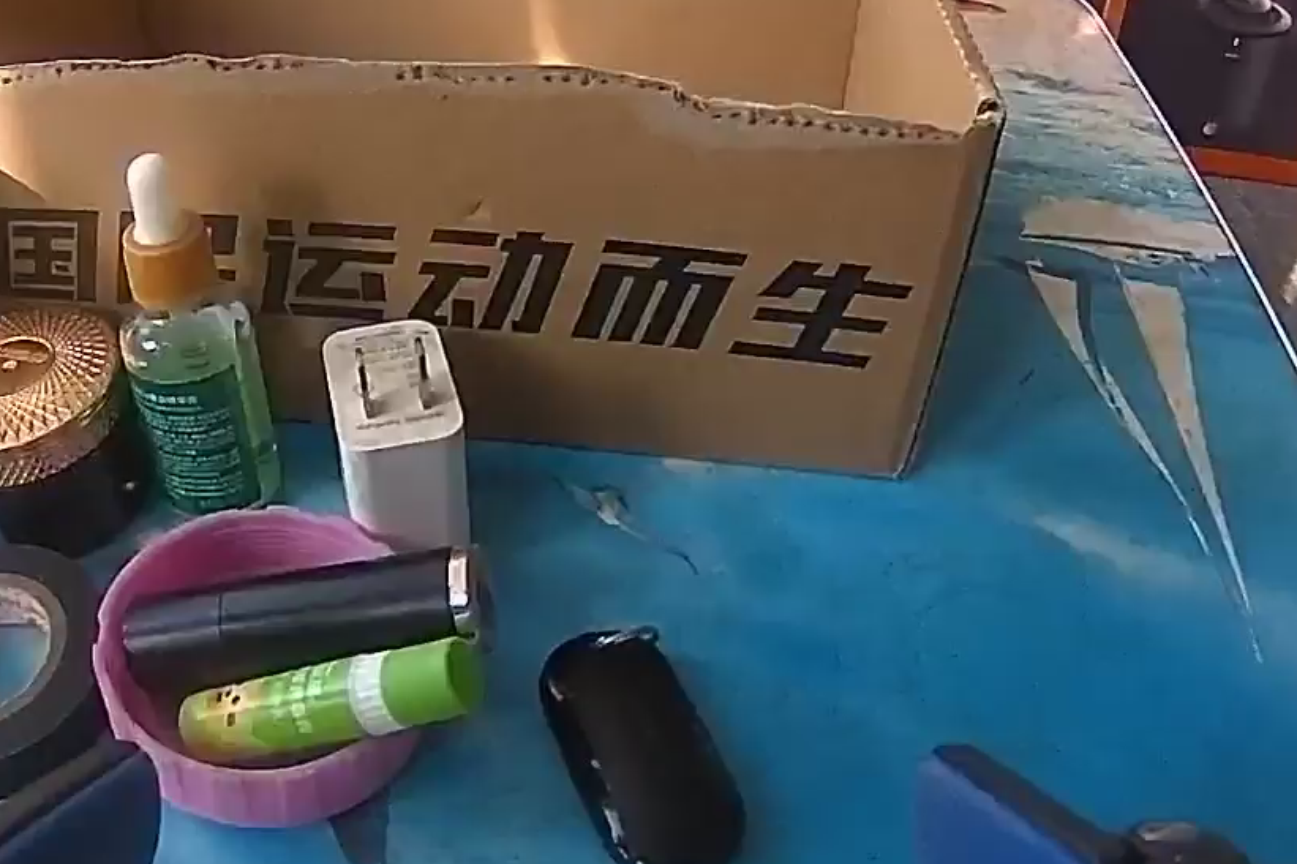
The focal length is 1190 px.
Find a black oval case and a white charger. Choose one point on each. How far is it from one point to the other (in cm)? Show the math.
Black oval case: at (642, 768), depth ≈ 23.7 cm
White charger: at (394, 439), depth ≈ 25.8 cm
Gap in the image plane ≈ 8.6 cm
Depth gap = 25.8 − 23.7 = 2.1 cm
Total distance = √(gap in the image plane² + depth gap²) = √(8.6² + 2.1²) = 8.9 cm
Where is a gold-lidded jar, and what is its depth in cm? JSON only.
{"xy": [26, 430], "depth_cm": 26.8}
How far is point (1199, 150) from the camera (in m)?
1.38
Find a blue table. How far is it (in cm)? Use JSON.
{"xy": [1065, 619], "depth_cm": 28.0}
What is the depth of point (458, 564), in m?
0.23
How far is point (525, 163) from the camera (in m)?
0.26
